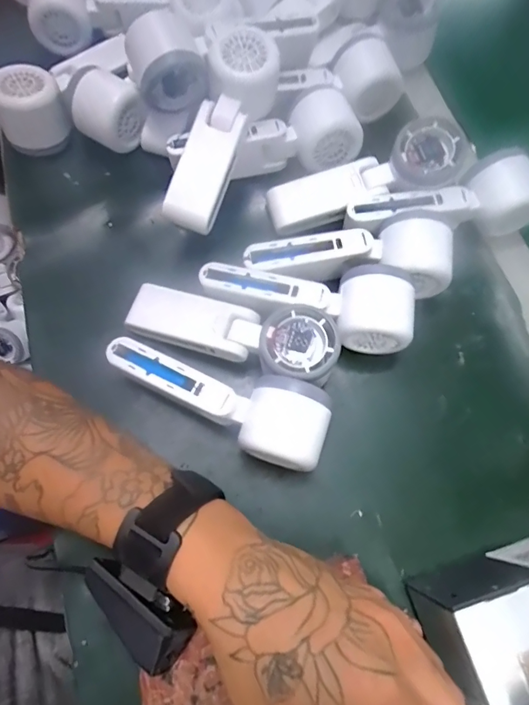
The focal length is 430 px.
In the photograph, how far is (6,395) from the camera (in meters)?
0.272

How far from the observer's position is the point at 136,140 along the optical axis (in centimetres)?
41.3

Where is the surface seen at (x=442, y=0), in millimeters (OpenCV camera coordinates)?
(392, -775, 956)

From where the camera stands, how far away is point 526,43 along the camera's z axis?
101.8 centimetres

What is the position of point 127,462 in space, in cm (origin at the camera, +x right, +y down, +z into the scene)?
(-8.1, 6.5, 25.6)

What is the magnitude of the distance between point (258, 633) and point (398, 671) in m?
0.065

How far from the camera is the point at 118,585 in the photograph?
249 millimetres

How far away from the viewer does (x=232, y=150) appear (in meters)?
0.349

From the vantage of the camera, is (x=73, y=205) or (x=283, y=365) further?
(x=73, y=205)

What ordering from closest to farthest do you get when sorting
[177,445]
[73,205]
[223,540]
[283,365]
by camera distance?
[223,540] → [283,365] → [177,445] → [73,205]

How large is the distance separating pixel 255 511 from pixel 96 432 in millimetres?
131

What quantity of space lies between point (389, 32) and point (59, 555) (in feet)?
1.751

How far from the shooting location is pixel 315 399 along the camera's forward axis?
0.297 meters

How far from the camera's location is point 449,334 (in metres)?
0.366

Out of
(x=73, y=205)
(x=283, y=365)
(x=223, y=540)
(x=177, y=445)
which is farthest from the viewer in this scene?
(x=73, y=205)

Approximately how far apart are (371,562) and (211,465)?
13.4 centimetres

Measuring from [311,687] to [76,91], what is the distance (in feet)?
1.487

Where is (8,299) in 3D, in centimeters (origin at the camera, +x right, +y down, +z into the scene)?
(-36.2, -7.5, 61.4)

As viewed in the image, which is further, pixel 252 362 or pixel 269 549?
pixel 252 362

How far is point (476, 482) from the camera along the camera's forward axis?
0.332m

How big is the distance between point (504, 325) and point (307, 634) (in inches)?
11.29

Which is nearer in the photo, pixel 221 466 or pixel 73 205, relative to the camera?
pixel 221 466

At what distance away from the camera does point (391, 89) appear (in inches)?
15.90
